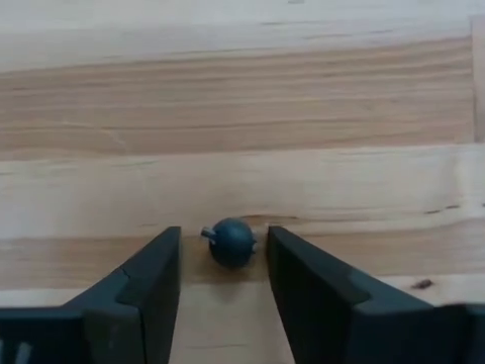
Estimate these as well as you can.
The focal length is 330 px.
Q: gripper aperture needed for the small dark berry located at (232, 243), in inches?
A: About 0.6 in, judging by the image.
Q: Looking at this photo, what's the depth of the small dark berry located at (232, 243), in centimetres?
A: The camera is 10.3 cm from the small dark berry located at (232, 243).
